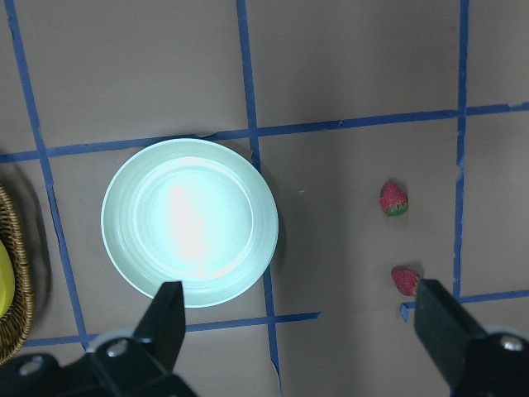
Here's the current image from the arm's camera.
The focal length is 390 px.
Tell me the distance from the viewpoint to the plate located at (x=190, y=211). Use a full sentence.
Answer: From the viewpoint of this photo, the plate located at (x=190, y=211) is 45 centimetres away.
what's the side-to-side gap from the fingers to the plate located at (x=190, y=211)
Use a full sentence.
Answer: Taken left-right from the claw, the plate located at (x=190, y=211) is located 11 centimetres to the left.
Relative to the hand, does the strawberry located at (x=393, y=198) fall on the left or right? Use a full sentence.
Answer: With respect to the fingers, the strawberry located at (x=393, y=198) is located on the right.
how far away is the strawberry located at (x=393, y=198) from the camera in this shot
Use a full sentence.
Answer: The distance between the lens and the strawberry located at (x=393, y=198) is 44 centimetres.
